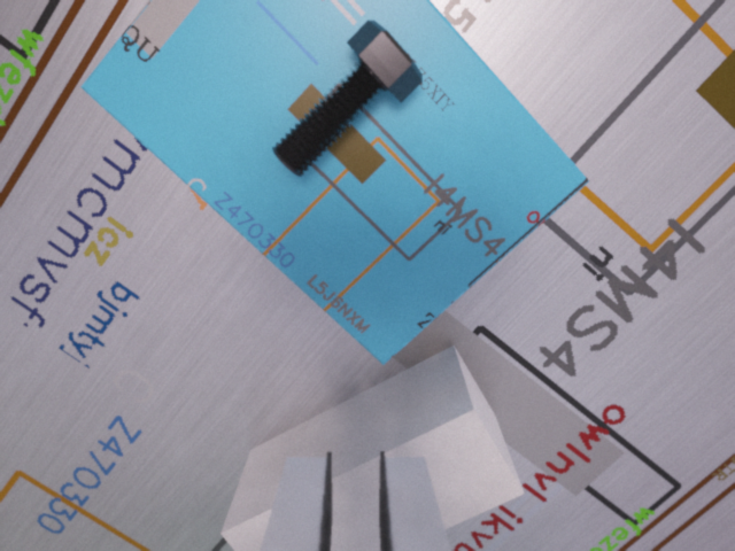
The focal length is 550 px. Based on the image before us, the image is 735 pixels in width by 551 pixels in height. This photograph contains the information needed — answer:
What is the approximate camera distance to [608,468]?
0.643ft

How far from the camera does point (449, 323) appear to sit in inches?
7.10

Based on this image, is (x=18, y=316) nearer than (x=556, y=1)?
No

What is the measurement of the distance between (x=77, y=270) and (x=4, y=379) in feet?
0.17

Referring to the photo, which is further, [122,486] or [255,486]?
[122,486]

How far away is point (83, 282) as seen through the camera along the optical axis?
0.585 feet

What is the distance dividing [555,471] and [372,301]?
0.332ft

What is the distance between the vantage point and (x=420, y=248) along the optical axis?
5.75 inches

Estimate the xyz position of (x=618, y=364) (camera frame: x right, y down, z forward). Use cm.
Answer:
(8.3, 3.0, 18.4)

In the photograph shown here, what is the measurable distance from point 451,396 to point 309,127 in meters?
0.08

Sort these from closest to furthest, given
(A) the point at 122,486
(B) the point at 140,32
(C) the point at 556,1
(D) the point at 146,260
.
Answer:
(B) the point at 140,32, (C) the point at 556,1, (D) the point at 146,260, (A) the point at 122,486

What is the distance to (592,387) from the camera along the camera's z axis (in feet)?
0.61

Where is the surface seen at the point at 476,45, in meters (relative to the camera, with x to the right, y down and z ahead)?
(0.030, -0.064, 0.155)

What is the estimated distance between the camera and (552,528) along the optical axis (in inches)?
8.04

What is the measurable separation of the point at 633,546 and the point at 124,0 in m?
0.25

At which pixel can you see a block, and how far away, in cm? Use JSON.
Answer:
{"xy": [396, 426], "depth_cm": 15.8}

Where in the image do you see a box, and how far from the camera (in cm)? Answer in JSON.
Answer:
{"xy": [376, 186], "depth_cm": 14.1}

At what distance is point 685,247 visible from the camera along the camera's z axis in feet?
0.56

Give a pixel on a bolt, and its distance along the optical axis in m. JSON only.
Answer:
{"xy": [335, 114], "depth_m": 0.125}

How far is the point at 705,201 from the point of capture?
167 mm
